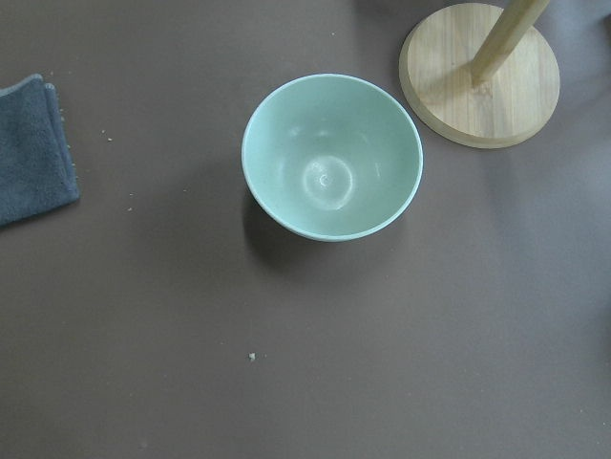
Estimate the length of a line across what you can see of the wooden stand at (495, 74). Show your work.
Physical span ≈ 14.7 cm
Edges: (401, 81), (558, 70)
Span in the image = √((558 - 401)² + (81 - 70)²) = 157 px
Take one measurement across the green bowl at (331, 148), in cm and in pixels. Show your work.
Physical span ≈ 13.2 cm
Edges: (269, 94), (394, 219)
Span in the image = √((394 - 269)² + (219 - 94)²) = 177 px
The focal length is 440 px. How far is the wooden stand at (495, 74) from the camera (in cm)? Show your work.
Depth = focal length · physical span / span in the image = 440 · 14.7 / 157 = 41.2 cm
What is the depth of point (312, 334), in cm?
34.4
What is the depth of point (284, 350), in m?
0.340
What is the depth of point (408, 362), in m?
0.342
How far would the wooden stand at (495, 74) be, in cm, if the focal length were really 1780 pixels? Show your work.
Depth = focal length · physical span / span in the image = 1780 · 14.7 / 157 = 166.7 cm
